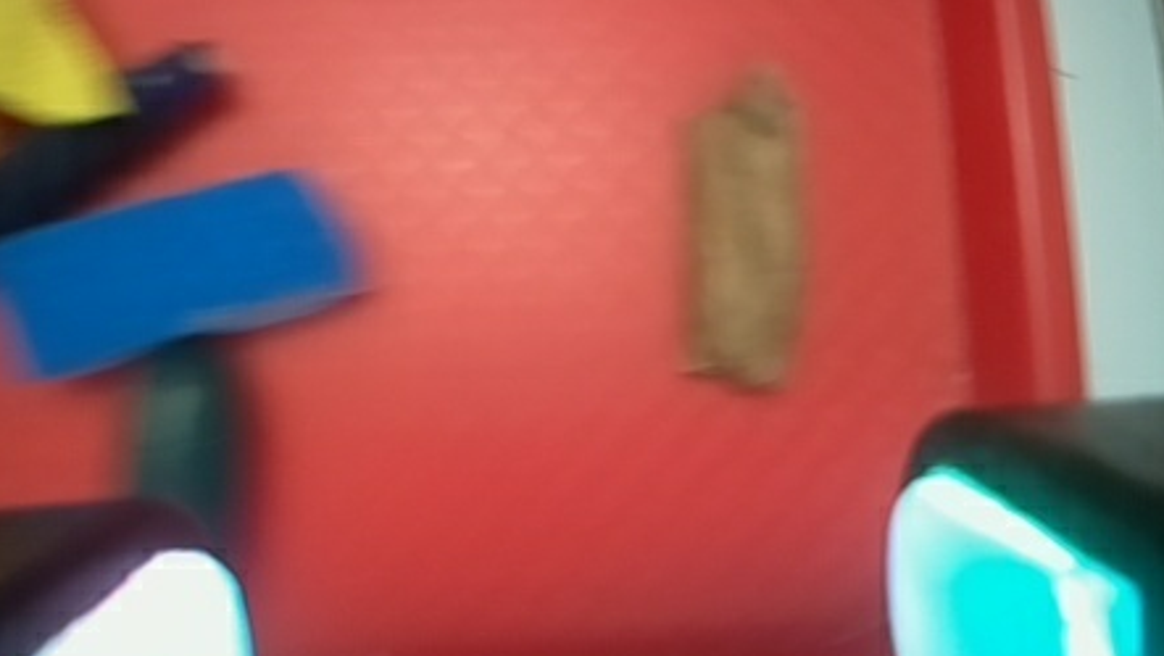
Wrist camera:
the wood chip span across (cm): 2.5
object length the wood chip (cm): 6.7
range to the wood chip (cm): 18.3
